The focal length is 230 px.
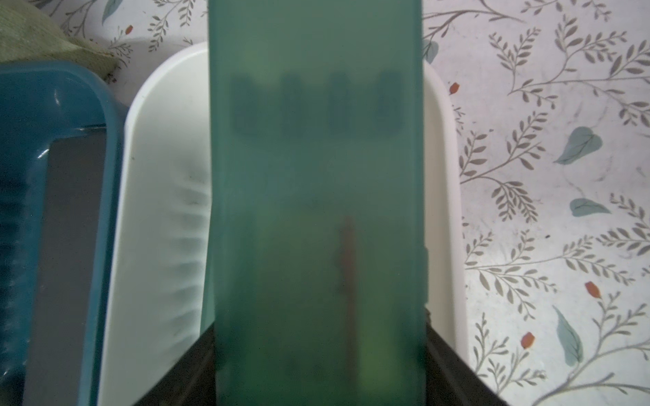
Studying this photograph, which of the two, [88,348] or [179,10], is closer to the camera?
[88,348]

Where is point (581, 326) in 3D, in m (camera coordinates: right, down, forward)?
(0.161, 0.072, 0.150)

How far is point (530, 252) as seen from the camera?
156 millimetres

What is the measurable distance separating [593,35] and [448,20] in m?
0.10

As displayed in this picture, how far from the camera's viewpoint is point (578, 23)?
0.550ft

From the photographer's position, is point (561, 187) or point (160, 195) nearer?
point (160, 195)

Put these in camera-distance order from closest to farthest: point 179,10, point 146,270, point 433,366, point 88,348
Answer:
1. point 433,366
2. point 88,348
3. point 146,270
4. point 179,10

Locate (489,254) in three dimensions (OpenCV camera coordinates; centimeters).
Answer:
(11.1, 3.2, 15.8)

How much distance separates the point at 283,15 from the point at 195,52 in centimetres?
7.2

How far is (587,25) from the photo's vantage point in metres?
0.17

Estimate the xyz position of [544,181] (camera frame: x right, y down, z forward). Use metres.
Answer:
(0.149, -0.014, 0.160)

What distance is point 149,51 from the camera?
0.654 feet

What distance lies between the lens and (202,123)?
15.1 cm

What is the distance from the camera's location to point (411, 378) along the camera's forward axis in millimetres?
80

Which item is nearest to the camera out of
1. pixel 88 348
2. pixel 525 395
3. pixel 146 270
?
pixel 88 348

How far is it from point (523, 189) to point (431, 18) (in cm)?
13.7

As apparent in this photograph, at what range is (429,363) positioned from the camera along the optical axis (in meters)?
0.08

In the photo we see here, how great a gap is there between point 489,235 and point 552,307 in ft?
0.18

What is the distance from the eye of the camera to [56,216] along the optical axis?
0.16 metres

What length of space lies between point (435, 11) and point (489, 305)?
8.06 inches

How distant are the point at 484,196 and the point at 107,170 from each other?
0.23 m

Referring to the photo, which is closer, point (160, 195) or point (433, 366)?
point (433, 366)

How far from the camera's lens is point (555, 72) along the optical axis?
0.17m
